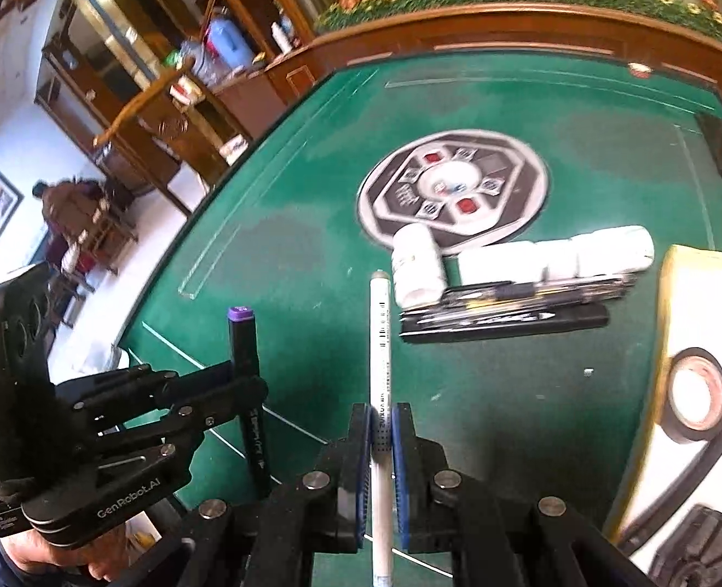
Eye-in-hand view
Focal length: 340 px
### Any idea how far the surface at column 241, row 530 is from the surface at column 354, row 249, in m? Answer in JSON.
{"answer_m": 0.269}

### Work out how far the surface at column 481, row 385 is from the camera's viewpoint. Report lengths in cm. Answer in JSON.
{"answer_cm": 20.2}

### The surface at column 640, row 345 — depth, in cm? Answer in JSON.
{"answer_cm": 16.6}

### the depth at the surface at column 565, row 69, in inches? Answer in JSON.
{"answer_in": 14.6}

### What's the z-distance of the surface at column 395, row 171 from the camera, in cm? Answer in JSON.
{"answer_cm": 35.5}

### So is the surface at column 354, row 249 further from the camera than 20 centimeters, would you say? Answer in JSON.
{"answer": true}

